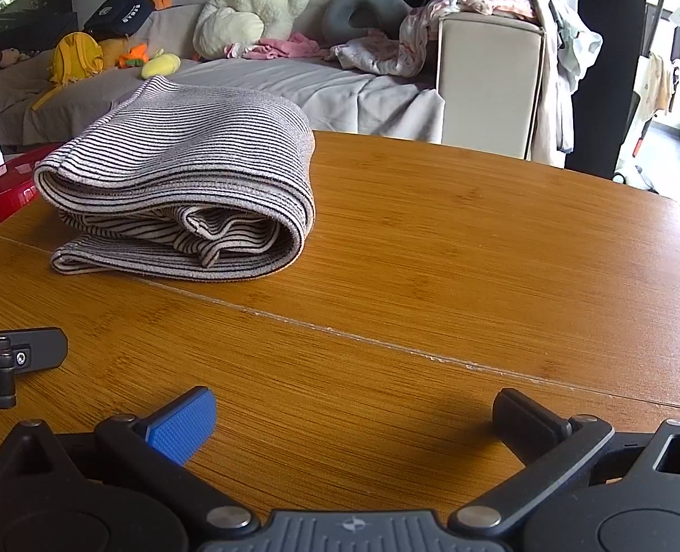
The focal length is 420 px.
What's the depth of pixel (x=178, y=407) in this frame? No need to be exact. 106 millimetres.
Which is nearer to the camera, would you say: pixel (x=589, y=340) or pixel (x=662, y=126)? Pixel (x=589, y=340).
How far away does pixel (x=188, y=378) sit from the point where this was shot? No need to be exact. 167 millimetres.
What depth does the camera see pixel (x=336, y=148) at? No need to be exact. 378 millimetres.
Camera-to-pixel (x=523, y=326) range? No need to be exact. 188 millimetres.
